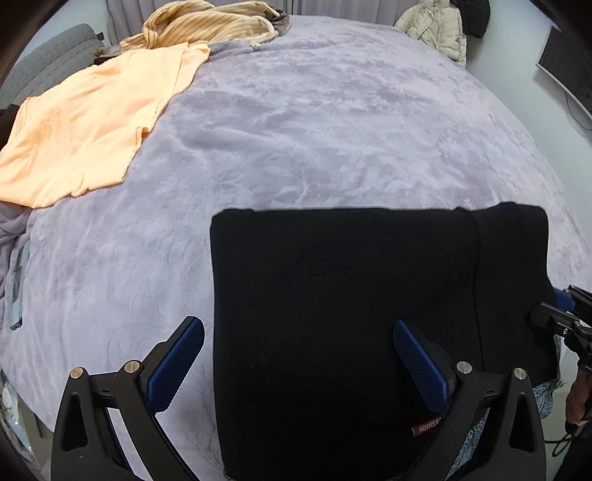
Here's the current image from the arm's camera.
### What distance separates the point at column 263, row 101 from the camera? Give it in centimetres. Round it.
27 centimetres.

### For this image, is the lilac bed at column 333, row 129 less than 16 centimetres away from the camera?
Nope.

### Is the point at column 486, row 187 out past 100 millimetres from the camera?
Yep.

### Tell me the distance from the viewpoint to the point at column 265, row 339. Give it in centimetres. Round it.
13 centimetres.

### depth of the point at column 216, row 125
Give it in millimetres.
245 millimetres.

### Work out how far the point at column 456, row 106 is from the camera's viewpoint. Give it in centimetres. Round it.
30 centimetres.

